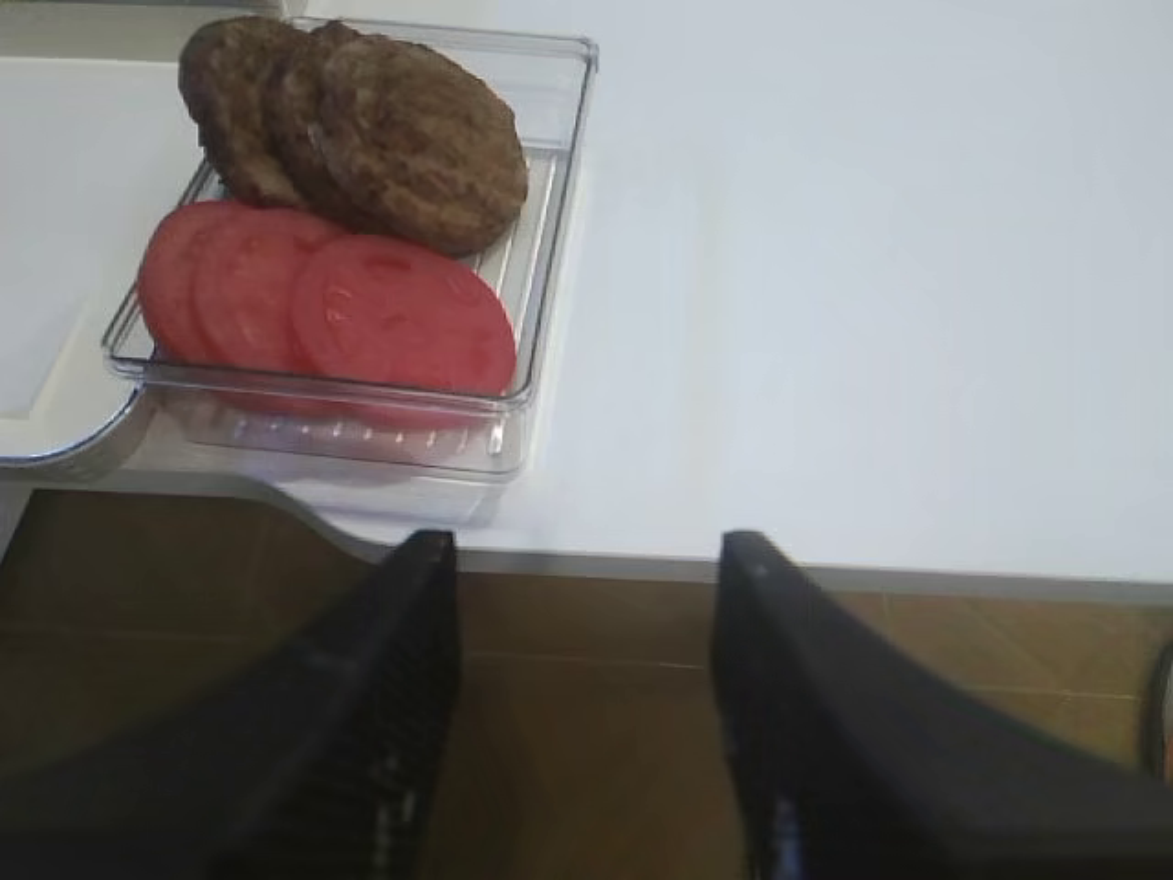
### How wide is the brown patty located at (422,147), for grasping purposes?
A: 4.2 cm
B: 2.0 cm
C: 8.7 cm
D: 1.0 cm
C

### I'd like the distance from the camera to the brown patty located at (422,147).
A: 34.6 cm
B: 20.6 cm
A

